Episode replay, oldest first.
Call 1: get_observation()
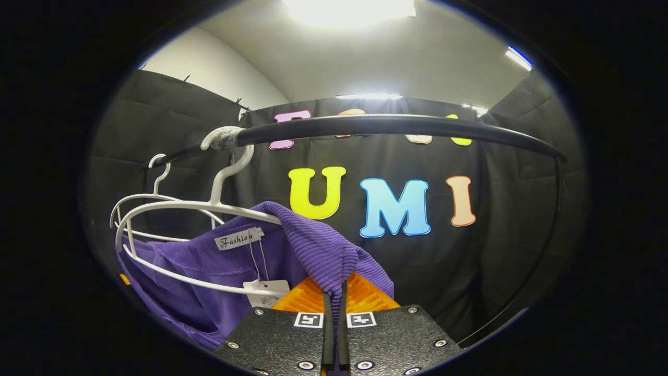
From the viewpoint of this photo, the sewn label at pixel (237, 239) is 14.5 cm away.
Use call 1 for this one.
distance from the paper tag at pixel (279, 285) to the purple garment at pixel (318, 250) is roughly 7.5 cm
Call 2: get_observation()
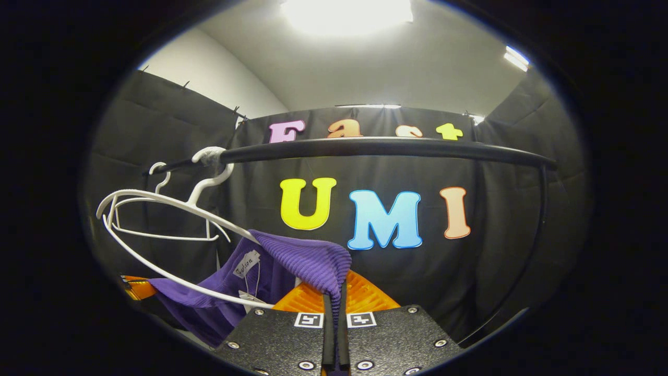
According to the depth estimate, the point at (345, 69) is 163.6 cm from the camera.
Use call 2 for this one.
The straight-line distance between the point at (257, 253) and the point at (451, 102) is 324.0 cm.
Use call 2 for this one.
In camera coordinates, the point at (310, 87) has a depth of 208.4 cm.
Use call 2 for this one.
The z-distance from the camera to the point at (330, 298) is 8.6 cm.
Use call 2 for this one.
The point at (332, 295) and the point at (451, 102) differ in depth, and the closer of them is the point at (332, 295).
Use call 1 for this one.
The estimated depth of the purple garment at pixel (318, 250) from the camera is 11.8 cm.
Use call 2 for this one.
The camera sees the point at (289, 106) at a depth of 260.5 cm.
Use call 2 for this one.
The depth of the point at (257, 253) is 15.1 cm.
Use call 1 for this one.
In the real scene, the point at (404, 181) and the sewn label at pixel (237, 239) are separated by 82.0 cm, point to point.
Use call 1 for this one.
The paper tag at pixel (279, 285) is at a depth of 13.8 cm.
